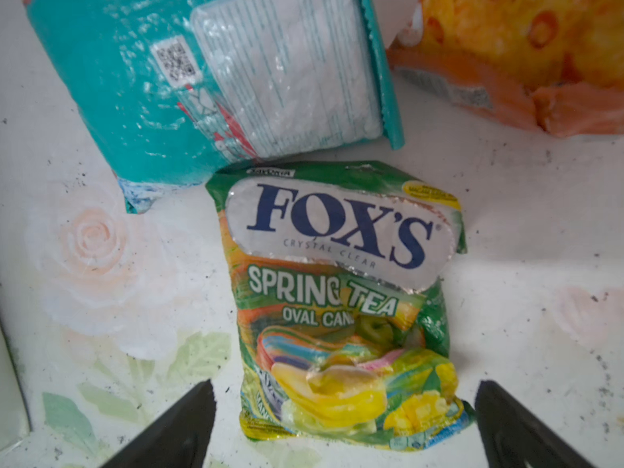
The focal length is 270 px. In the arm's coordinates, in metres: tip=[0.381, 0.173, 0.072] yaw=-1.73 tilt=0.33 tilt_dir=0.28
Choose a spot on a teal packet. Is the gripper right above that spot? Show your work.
Teal packet: pixel (207, 80)
Spot straight below the gripper: (346, 376)
Error right in the picture ≈ -0.050 m
Error up in the picture ≈ 0.102 m
Picture right, in the arm's axes = (cos(yaw), sin(yaw)) = (cos(-1.73), sin(-1.73)) = (-0.159, -0.987)
Picture up, in the arm's axes = (-sin(yaw), cos(yaw)) = (0.987, -0.159)
Move = error right * picture right + error up * picture up = -0.050 * (-0.159, -0.987) + 0.102 * (0.987, -0.159) = (0.109, 0.033) m
New position = tip + move = (0.381, 0.173) + (0.109, 0.033) = (0.490, 0.206) m
Distance to move = sqrt(0.109^2 + 0.033^2) = 0.114 m
Lined up (within 0.02 m)? 0.114 >= 0.02, so no
